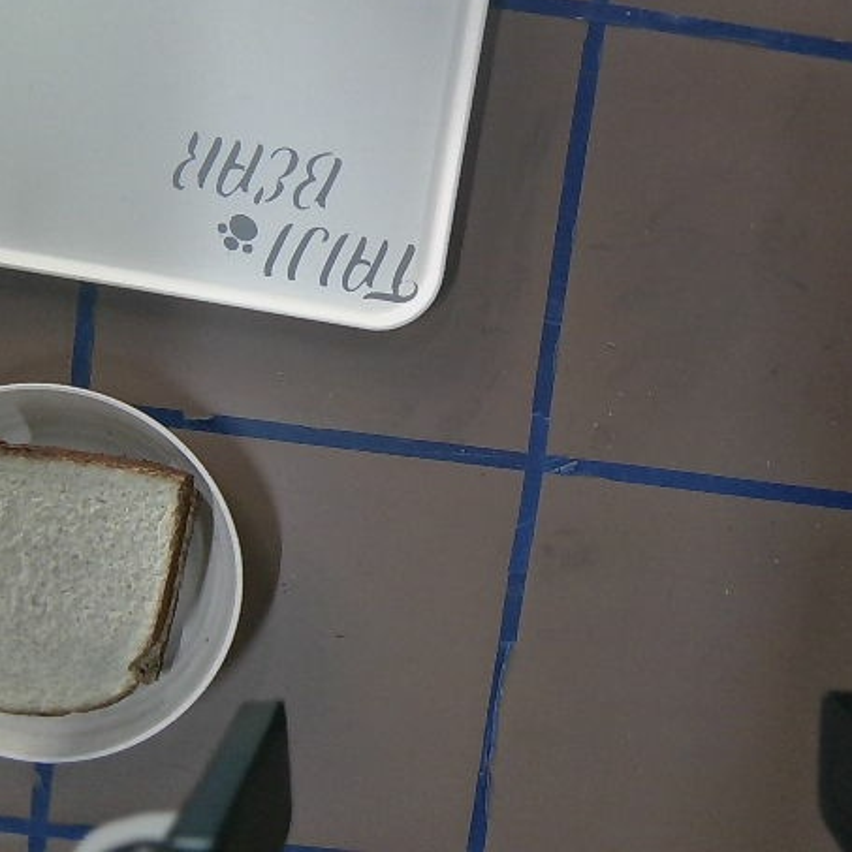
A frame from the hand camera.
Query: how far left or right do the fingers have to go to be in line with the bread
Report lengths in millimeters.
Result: From here, 220 mm left.
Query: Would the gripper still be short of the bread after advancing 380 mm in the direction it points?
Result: nope
